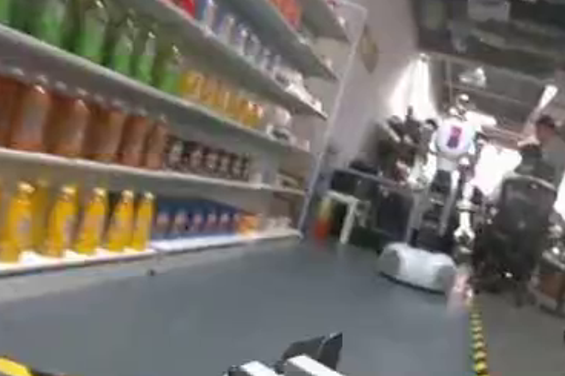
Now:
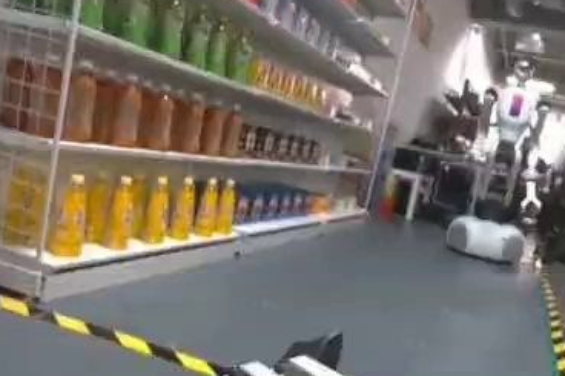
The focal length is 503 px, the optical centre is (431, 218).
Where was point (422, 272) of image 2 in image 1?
[350, 298]
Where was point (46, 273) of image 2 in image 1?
out of view
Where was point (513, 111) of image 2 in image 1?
[451, 142]
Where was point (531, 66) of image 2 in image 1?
[471, 100]
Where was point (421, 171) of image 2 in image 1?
[358, 195]
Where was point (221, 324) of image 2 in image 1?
[121, 348]
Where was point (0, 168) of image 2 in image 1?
out of view
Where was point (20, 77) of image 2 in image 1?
out of view
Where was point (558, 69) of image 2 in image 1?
[499, 104]
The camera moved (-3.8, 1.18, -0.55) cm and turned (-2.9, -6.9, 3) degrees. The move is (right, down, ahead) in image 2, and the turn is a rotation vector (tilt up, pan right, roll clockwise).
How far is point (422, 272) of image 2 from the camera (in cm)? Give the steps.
Same point in image 1: (350, 298)
Lens distortion: small
Without the rotation = (350, 298) rotated by (2.9, 6.9, -3) degrees = (415, 274)
Disparity in x = 415 - 422 = -7 px, too small to triangulate
Estimated depth ~ 258.3 cm
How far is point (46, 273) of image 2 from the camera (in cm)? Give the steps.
Same point in image 1: out of view, so can't triangulate
Estimated depth ~ 119.0 cm
